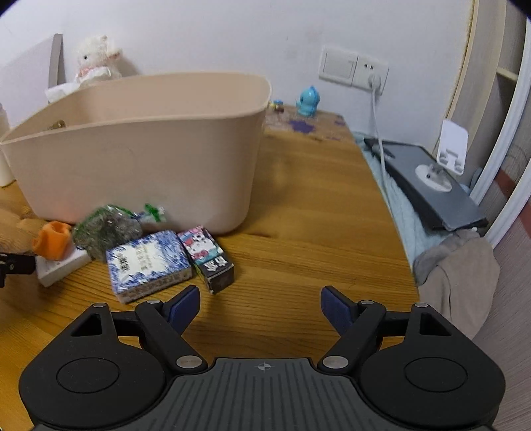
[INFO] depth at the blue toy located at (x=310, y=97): 49 cm
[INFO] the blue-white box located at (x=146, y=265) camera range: 17 cm
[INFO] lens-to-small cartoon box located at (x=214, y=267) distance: 18 cm
